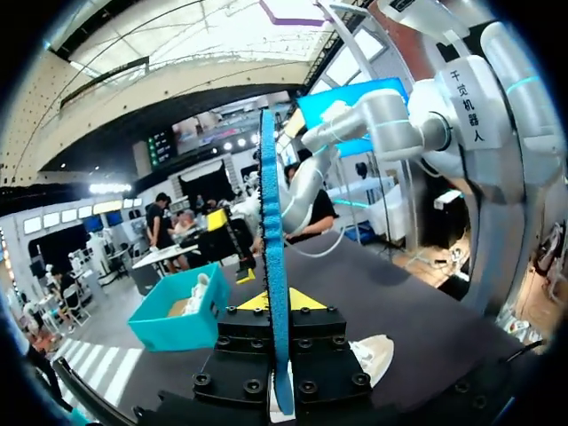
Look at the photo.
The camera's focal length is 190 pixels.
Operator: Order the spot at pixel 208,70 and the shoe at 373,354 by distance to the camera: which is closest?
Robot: shoe at 373,354
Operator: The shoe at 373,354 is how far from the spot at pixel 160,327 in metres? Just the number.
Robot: 0.5
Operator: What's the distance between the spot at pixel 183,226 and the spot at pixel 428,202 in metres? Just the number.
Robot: 3.9
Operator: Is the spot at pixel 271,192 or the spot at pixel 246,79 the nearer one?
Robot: spot at pixel 271,192
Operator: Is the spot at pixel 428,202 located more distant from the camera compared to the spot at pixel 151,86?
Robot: no
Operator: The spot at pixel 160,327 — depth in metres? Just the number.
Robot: 0.4
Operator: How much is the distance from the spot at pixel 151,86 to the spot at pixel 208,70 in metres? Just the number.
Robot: 1.8
